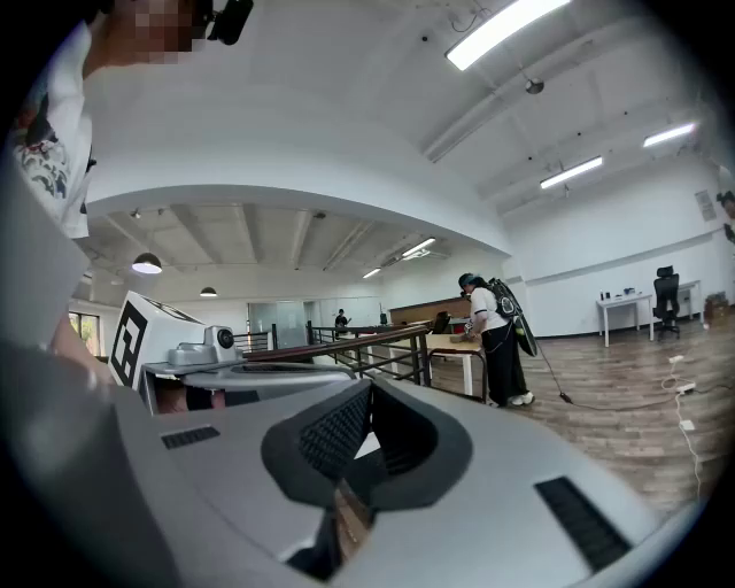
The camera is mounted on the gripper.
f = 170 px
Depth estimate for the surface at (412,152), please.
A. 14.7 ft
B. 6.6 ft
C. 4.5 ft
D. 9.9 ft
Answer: B.
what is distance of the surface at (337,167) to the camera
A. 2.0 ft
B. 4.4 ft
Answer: B.
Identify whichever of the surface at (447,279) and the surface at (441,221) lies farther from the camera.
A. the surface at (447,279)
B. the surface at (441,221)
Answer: A.
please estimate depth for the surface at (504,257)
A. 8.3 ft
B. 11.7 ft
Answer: B.
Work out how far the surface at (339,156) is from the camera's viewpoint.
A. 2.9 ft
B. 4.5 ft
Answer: B.
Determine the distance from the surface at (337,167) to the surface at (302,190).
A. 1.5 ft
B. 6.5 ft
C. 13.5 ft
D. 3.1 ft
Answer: A.
